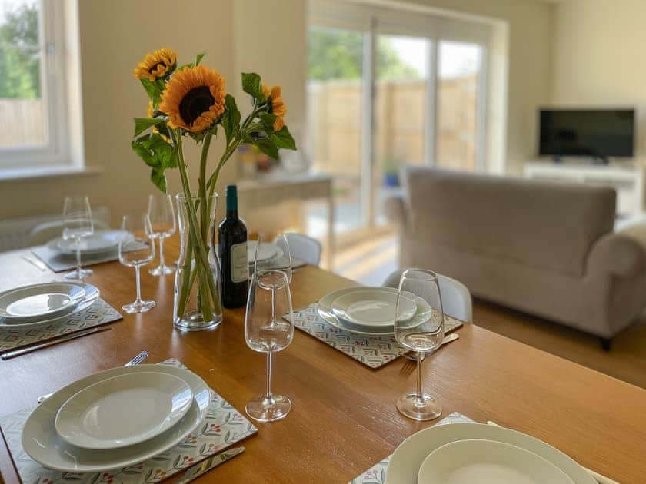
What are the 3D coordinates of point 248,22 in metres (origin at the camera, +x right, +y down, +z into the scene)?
(-0.51, -1.51, 3.84)

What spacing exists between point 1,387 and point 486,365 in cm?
92

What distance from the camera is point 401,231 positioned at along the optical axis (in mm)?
3744

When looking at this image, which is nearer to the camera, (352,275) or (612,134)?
(352,275)

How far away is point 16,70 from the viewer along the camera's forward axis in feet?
9.82

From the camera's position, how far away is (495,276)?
3197 millimetres

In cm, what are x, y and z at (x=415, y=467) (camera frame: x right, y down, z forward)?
(13, 31, 77)

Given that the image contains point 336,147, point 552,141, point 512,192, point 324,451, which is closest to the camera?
point 324,451

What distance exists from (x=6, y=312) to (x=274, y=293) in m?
0.78

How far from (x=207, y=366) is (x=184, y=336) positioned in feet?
0.54

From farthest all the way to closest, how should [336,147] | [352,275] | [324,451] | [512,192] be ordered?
[336,147] > [352,275] > [512,192] > [324,451]

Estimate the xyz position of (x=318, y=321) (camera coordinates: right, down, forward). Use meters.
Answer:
(-0.01, 0.19, 1.31)

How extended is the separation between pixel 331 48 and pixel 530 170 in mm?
2908

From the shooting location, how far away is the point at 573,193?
2719 mm

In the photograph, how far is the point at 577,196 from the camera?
8.87 feet

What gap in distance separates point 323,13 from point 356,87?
2.49ft

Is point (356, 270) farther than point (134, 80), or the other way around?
point (356, 270)

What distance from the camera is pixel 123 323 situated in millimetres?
1318

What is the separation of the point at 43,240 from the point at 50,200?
85cm

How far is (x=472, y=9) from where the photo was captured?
5.56 metres

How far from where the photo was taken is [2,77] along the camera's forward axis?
2965 millimetres

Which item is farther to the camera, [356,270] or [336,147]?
[336,147]

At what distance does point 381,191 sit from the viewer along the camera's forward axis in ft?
18.2
